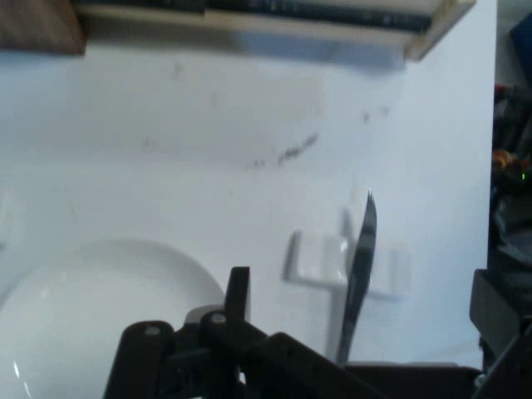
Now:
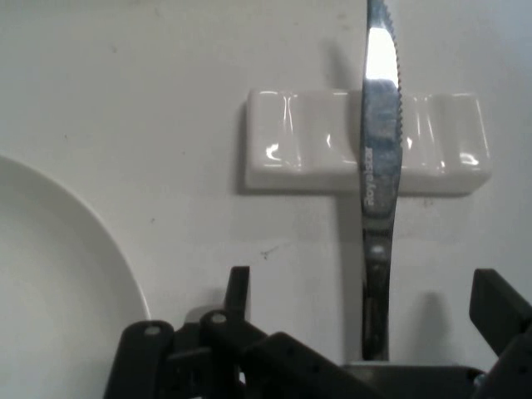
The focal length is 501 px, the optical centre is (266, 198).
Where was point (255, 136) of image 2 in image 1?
[299, 256]
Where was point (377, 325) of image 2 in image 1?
[342, 362]
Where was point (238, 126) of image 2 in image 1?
[288, 244]
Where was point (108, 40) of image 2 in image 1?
[228, 184]
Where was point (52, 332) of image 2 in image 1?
hidden
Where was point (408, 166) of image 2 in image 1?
[372, 285]
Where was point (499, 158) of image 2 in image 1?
[420, 285]
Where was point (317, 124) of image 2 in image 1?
[331, 254]
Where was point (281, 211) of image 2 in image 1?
[304, 294]
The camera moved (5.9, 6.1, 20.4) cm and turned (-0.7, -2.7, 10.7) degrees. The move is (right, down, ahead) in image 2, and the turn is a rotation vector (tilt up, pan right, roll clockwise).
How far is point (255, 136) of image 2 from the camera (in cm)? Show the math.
In image 1: (299, 256)
Lens distortion: small
With the camera's turn undone = (299, 256) rotated by (0.7, 2.7, -10.7) degrees = (332, 241)
Shift in y = 241 − 136 = 105 px
Pixels from centre = 241 − 198 = 43 px
Depth = (focal length × move down − pixels from centre × move ahead) ÷ shift = (501 × 6.1 − 43 × 20.4) ÷ 105 = (3056.1 − 877.2) ÷ 105 = 2178.9 ÷ 105 = 20.8 cm
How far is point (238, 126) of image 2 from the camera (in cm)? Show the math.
In image 1: (288, 244)
Lens distortion: small
With the camera's turn undone = (288, 244) rotated by (0.7, 2.7, -10.7) degrees = (319, 231)
Shift in y = 231 − 126 = 105 px
Pixels from centre = 231 − 198 = 33 px
Depth = (focal length × move down − pixels from centre × move ahead) ÷ shift = (501 × 6.1 − 33 × 20.4) ÷ 105 = (3056.1 − 673.2) ÷ 105 = 2382.9 ÷ 105 = 22.7 cm
